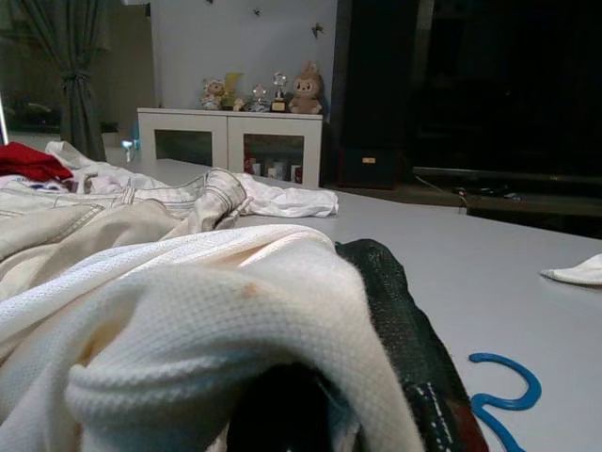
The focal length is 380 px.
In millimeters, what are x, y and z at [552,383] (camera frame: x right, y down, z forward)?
(187, 120, 282)

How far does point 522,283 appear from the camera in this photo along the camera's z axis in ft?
1.522

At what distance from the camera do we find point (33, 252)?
33.8 cm

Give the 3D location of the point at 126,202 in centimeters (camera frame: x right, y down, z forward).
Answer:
(-24.9, -2.6, 54.8)

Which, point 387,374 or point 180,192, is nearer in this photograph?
point 387,374

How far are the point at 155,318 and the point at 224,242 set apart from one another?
0.109 ft

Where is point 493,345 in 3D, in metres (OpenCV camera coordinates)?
(0.166, 0.107, 0.327)

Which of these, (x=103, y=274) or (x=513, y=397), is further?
(x=513, y=397)

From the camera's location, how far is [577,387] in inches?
11.02

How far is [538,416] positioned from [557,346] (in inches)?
4.36

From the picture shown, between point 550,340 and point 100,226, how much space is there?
0.440 meters

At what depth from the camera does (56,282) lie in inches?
3.44

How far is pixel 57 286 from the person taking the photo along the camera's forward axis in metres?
0.085

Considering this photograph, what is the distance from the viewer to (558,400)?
0.264 m

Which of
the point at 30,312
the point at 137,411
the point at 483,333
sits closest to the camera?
the point at 137,411

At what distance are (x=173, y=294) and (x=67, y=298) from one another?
3.6 centimetres

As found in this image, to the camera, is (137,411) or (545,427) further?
(545,427)

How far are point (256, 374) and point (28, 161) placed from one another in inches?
29.23

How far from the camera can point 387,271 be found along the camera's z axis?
0.078 metres

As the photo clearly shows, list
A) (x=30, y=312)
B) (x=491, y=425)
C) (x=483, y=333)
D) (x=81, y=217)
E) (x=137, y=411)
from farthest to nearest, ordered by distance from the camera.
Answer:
1. (x=81, y=217)
2. (x=483, y=333)
3. (x=491, y=425)
4. (x=30, y=312)
5. (x=137, y=411)

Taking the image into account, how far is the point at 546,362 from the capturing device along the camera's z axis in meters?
0.308

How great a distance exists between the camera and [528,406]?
0.839ft

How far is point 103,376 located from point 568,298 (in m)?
0.505
